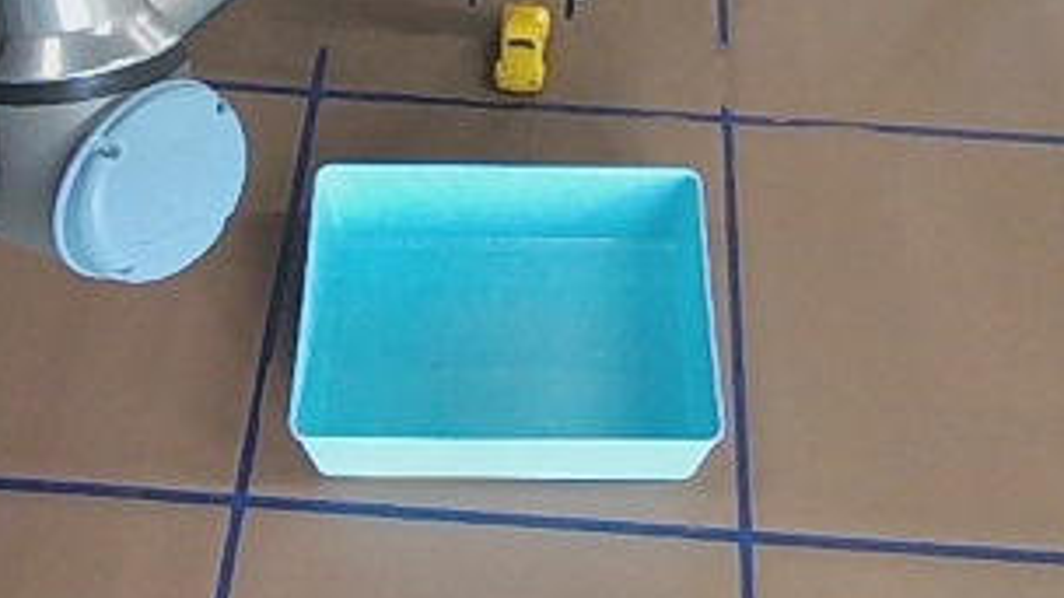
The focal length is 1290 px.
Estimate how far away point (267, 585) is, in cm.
98.5
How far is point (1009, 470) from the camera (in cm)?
103.9
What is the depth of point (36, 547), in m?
1.00
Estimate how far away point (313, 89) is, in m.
1.26
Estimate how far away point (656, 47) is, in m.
1.29
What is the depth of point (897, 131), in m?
1.23
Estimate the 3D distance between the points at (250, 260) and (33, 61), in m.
0.49
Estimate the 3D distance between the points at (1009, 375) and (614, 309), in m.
0.34
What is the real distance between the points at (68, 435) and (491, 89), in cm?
49.5
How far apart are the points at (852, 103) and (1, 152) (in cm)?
82.7
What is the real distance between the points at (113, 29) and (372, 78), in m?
0.58
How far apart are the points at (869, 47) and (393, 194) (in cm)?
51.7
